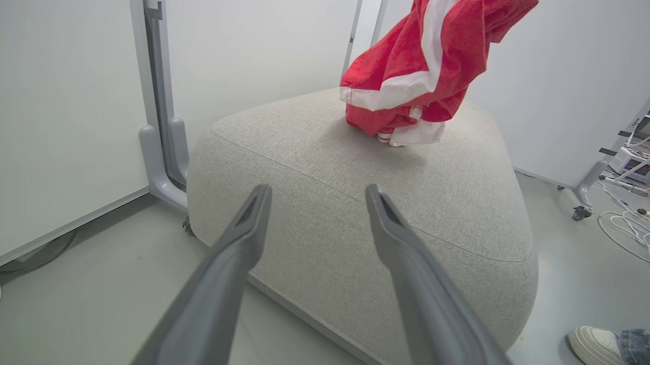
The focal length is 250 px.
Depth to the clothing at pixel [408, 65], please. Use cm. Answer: About 27.5 cm.
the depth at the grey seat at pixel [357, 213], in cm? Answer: About 30.9 cm.
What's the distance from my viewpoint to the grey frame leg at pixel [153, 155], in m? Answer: About 0.621 m.
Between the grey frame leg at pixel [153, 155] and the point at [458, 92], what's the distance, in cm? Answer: About 68.0 cm.
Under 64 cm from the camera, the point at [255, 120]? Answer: Yes.
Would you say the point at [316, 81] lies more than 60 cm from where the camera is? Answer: Yes.
